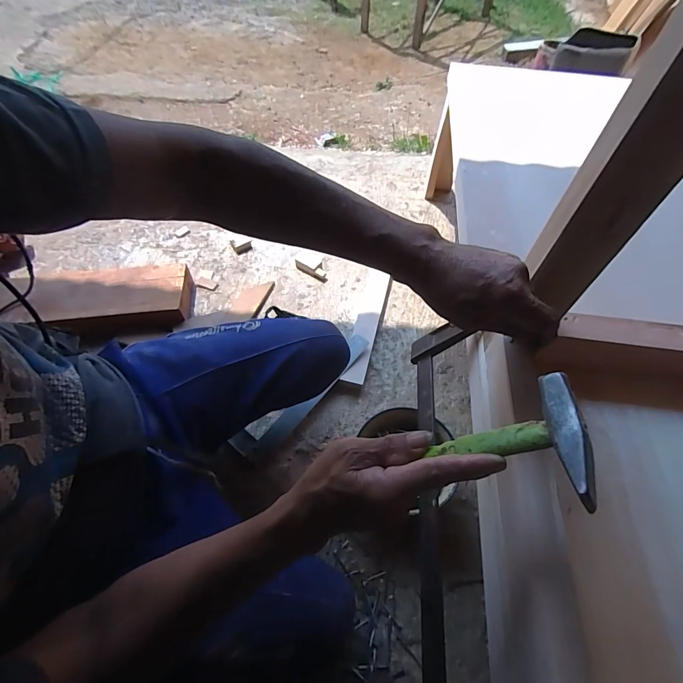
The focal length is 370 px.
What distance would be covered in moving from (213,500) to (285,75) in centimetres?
237.1

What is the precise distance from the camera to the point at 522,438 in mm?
254

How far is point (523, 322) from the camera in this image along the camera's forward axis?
31.5cm

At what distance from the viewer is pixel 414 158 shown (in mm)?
1364

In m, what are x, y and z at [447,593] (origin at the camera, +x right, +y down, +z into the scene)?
(0.176, 0.419, 0.614)

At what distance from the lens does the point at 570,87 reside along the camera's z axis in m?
0.92

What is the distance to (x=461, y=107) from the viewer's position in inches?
39.21

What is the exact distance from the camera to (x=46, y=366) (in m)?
0.36

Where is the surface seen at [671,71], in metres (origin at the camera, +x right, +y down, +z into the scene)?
(0.184, -0.150, 0.206)

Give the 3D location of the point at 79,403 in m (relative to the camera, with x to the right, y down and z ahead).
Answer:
(-0.258, 0.061, 0.364)

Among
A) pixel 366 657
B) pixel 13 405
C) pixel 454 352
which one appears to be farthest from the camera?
pixel 454 352

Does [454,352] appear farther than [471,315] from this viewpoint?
Yes

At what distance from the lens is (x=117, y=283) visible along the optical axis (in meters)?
0.89

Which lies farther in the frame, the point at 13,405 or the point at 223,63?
the point at 223,63

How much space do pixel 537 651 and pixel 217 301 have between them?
2.904 feet

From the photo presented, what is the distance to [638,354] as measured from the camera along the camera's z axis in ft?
1.34

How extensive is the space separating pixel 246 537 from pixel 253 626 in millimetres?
193

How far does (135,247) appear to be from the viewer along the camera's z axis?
104.6 cm

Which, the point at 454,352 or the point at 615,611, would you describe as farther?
the point at 454,352

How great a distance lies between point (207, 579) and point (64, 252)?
1074 mm

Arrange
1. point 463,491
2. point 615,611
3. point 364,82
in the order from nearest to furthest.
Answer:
point 615,611
point 463,491
point 364,82

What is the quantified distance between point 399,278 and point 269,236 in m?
0.13

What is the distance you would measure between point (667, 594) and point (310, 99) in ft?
7.08
